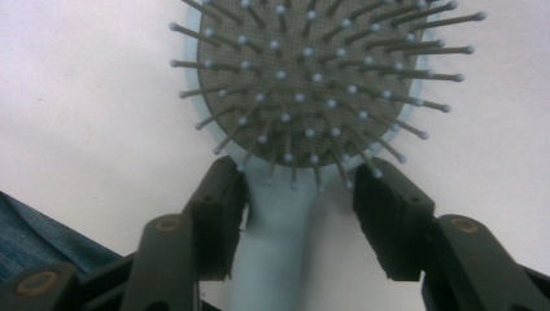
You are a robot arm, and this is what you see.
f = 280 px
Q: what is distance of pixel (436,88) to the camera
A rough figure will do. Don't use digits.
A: one hundred one millimetres
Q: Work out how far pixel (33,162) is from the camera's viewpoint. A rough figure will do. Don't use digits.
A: one hundred six millimetres
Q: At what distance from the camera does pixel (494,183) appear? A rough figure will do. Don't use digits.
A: one hundred ten millimetres
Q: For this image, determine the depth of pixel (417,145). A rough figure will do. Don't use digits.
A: one hundred six millimetres
